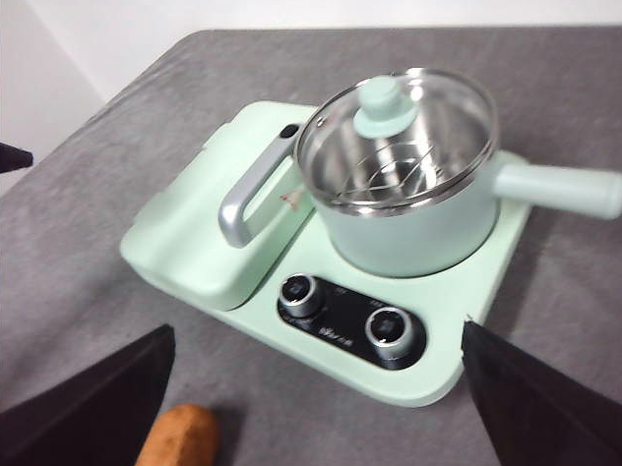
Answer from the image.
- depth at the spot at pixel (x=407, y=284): 35.8 cm.
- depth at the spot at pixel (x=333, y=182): 37.4 cm.
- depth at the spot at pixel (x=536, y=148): 47.6 cm.
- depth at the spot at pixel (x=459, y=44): 65.0 cm.
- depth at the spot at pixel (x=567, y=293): 36.9 cm.
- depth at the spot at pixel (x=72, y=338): 52.2 cm.
